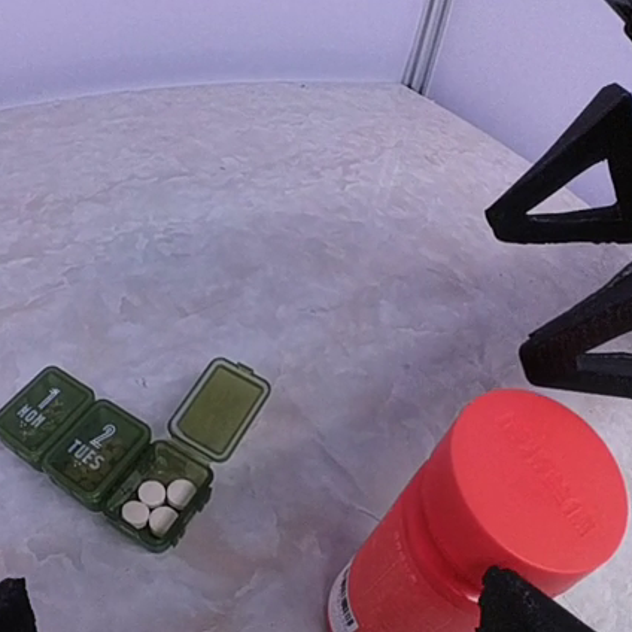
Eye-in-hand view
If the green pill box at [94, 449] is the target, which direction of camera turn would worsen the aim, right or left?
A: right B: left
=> A
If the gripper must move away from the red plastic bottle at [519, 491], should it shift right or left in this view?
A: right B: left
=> B
